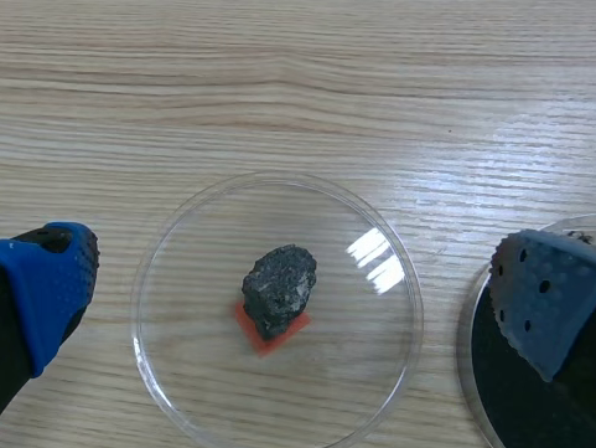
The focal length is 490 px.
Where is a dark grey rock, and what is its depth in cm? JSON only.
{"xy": [279, 289], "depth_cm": 15.0}
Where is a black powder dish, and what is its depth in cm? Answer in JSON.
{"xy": [470, 370], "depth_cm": 15.4}
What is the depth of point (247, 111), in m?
0.185
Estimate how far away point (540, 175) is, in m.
0.170
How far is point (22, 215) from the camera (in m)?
0.182
